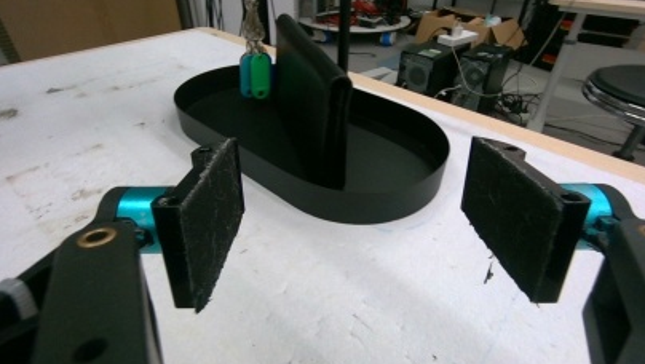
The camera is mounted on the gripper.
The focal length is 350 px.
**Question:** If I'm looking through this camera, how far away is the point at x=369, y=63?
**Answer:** 2477 millimeters

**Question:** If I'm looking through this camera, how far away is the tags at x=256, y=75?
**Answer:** 383 millimeters

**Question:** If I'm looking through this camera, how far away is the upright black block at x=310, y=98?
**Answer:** 268 millimeters

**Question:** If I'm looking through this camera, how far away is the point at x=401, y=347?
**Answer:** 179 millimeters

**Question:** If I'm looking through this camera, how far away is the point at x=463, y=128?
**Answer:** 368 millimeters

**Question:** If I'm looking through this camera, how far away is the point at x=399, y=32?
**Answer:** 3118 millimeters

